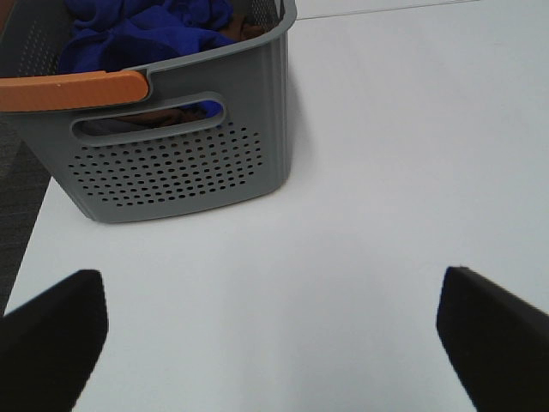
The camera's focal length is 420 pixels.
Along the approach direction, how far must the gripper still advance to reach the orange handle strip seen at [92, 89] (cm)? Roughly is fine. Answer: ~20 cm
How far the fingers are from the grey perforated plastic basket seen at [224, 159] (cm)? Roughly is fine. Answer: ~29 cm
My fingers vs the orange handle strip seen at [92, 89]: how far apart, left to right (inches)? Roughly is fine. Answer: left: 5 in
